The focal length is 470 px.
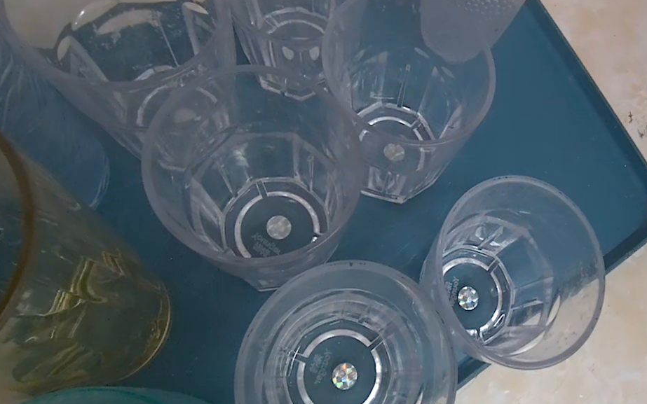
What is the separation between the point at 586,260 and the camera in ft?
0.665

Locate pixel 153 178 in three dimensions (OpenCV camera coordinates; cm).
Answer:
(-6.0, -0.7, 20.7)

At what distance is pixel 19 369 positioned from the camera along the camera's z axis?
160 mm

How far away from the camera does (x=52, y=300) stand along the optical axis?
15.8 centimetres

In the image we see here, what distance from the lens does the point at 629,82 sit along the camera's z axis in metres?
0.345

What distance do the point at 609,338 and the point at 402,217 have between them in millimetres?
160

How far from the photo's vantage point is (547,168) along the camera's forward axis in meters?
0.313

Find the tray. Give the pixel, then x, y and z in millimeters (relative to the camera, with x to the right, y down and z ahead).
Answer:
[574,142], at (185, -44, 320)

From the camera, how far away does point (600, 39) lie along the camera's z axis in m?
0.359

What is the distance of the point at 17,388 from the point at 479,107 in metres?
0.202

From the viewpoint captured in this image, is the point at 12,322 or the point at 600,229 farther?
the point at 600,229

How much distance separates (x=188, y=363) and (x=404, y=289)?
0.429 feet

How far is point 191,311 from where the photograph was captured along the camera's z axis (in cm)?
27.7

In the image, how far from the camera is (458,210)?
0.667 ft

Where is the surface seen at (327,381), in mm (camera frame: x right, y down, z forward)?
(3, 91, 257)

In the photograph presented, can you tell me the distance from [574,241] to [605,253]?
11.2cm
